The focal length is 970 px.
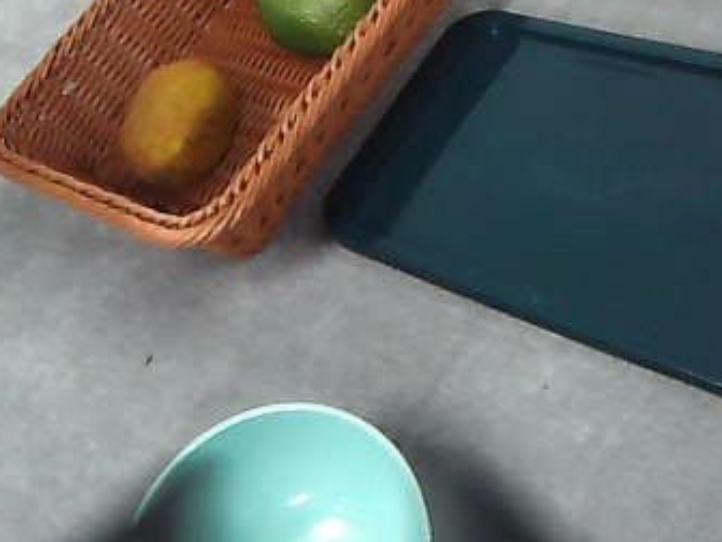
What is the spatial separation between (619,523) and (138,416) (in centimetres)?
22.6

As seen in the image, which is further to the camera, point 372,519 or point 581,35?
point 581,35

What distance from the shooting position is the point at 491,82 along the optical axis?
508 mm

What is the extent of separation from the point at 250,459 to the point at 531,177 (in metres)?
0.19

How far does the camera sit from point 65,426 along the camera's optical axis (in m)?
0.47

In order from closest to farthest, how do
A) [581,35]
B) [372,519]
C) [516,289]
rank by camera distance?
1. [372,519]
2. [516,289]
3. [581,35]

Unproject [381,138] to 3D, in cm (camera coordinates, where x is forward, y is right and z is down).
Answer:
(50.9, 1.1, -7.0)

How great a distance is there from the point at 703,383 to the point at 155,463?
24.1cm

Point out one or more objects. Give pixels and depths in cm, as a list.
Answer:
- plate [665, 207]: 43.5 cm
- basket [233, 13]: 60.0 cm
- green fruit [314, 1]: 50.7 cm

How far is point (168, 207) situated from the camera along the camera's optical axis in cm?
52.5

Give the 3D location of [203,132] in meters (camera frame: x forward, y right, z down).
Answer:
(0.496, -0.082, -0.072)

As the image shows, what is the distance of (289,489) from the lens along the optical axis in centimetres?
39.5

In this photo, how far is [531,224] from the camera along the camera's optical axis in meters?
0.45

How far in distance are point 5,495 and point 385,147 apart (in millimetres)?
256

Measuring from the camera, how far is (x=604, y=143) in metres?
0.46

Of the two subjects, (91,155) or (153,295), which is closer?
(153,295)

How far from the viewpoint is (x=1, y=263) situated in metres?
0.56

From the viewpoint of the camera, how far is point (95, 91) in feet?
1.84
